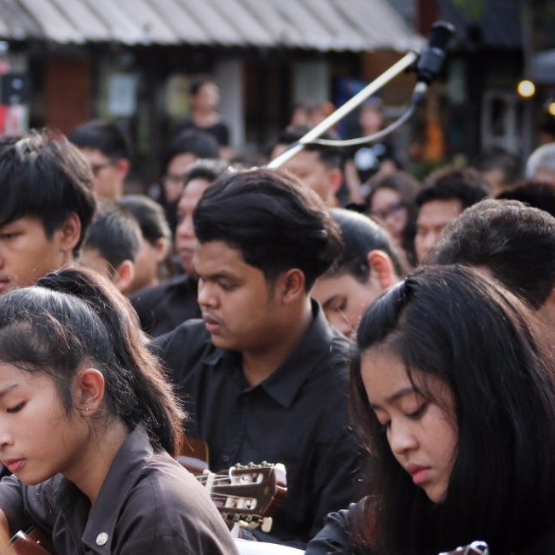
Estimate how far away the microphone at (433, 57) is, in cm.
563.7
